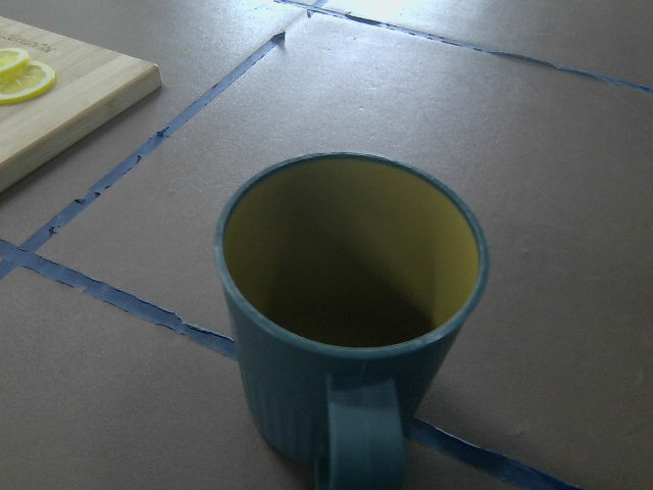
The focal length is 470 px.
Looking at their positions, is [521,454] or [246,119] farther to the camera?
[246,119]

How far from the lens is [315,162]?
17.1cm

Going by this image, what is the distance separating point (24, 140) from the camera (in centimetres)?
29.4

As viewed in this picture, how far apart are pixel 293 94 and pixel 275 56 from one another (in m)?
0.067

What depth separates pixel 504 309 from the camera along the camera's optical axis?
0.249 meters

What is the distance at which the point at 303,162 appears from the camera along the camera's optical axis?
169 mm

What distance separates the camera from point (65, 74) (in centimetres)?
35.1

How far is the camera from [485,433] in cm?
20.2

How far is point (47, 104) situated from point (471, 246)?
0.306 meters

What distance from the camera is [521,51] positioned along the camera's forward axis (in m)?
0.465

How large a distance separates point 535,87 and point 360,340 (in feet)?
1.039

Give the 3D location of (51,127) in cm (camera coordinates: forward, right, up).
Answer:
(30.5, -17.7, 7.8)

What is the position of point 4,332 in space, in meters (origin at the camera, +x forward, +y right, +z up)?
(0.221, -0.151, -0.040)

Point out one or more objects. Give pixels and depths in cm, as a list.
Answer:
- cup (348, 338): 22.2 cm

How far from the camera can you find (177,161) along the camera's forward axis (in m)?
0.315

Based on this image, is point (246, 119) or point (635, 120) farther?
point (635, 120)

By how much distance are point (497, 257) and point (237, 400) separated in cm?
16.5

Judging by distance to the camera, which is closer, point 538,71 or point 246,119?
point 246,119
